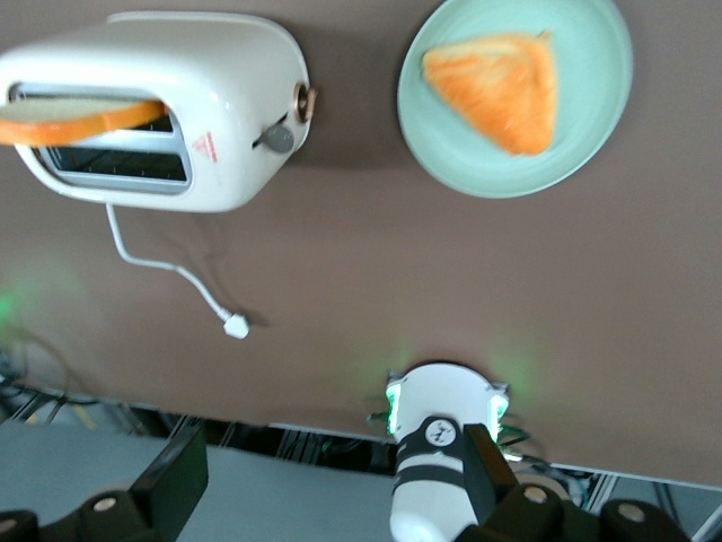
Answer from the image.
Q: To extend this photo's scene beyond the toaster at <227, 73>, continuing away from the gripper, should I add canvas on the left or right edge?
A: left
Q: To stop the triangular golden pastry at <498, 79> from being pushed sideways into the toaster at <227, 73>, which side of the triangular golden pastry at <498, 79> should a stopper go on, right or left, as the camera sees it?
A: left
